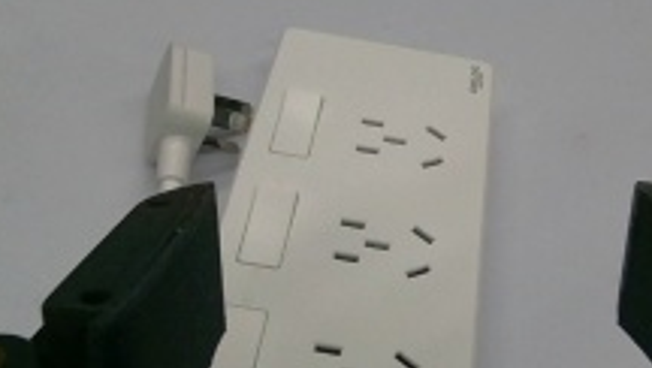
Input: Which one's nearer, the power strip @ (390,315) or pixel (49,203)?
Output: power strip @ (390,315)
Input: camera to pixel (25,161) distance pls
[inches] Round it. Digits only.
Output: 10
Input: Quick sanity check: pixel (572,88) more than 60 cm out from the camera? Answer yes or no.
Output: no
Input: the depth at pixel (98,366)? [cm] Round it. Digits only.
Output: 7
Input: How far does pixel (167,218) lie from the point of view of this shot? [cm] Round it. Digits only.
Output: 9
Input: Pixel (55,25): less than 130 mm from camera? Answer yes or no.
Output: no
